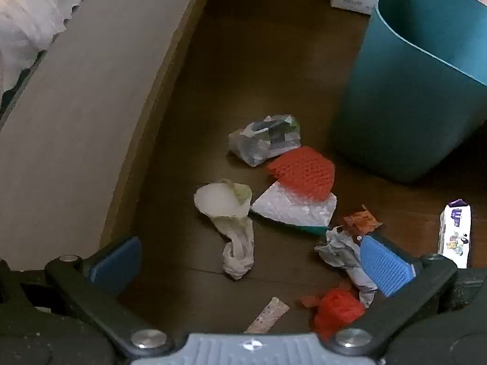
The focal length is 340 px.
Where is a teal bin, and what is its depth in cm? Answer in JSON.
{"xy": [418, 76], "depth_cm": 37.1}
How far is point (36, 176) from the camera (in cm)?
24.0
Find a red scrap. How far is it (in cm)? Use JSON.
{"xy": [336, 310], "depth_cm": 41.7}
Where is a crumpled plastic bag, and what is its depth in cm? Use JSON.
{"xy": [265, 139], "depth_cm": 54.8}
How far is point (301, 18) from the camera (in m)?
0.77
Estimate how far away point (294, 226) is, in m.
0.50
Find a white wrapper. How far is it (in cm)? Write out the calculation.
Pixel: (297, 208)
Opposite edges: (257, 198), (333, 213)
Span in pixels = sqrt((333 - 257)^2 + (213 - 198)^2) = 77 px
Physical span ≈ 12.0 cm
Depth = focal length * physical span / span in pixels = 340 * 12.0 / 77 = 53.0 cm
